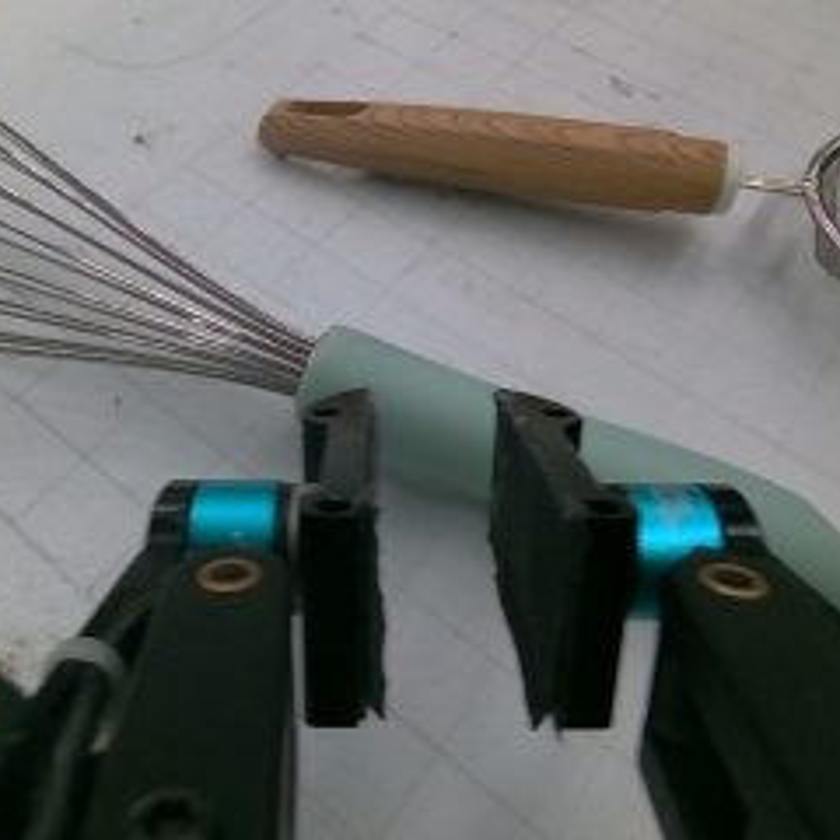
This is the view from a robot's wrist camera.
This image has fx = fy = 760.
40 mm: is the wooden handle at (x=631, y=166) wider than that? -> nope
